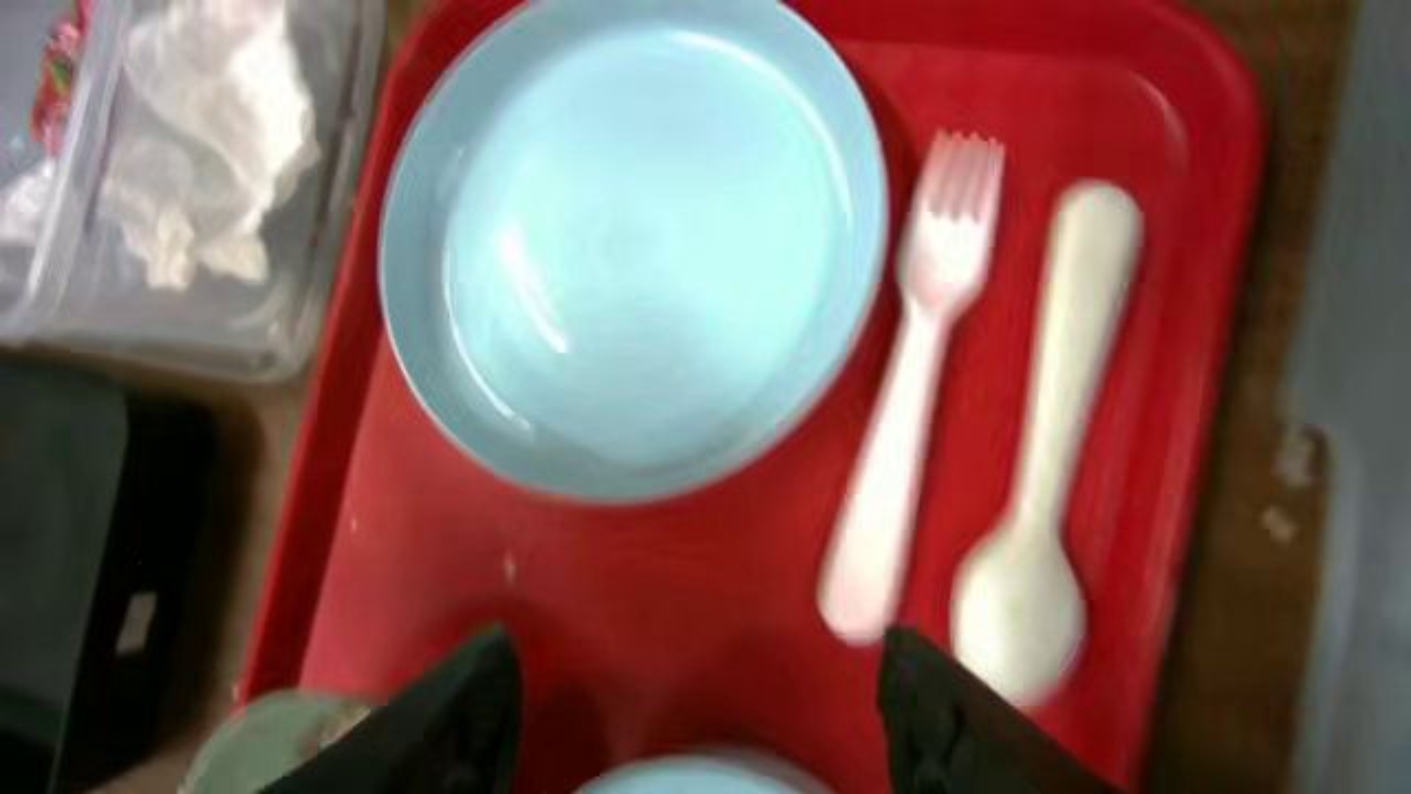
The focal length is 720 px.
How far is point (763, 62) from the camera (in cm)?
25.1
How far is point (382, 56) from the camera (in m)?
0.30
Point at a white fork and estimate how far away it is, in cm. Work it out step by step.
Location: (905, 442)
Endpoints: (849, 642), (975, 137)
Size in the image = √((975 − 849)² + (642 − 137)²) = 520 px
True size ≈ 16.6 cm
Distance = focal length × true size ÷ size in the image = 720 × 16.6 ÷ 520 = 23.0 cm
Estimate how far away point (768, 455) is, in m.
0.24
